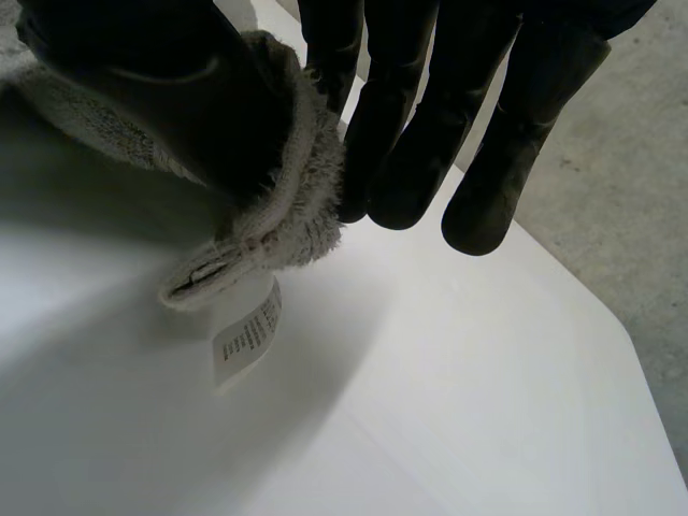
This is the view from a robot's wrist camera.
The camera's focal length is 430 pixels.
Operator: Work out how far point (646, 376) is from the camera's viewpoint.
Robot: About 25.4 inches
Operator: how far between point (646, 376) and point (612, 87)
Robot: About 17.1 inches
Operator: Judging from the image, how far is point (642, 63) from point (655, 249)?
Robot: About 9.8 inches
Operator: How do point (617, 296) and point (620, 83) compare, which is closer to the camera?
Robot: Point (620, 83)
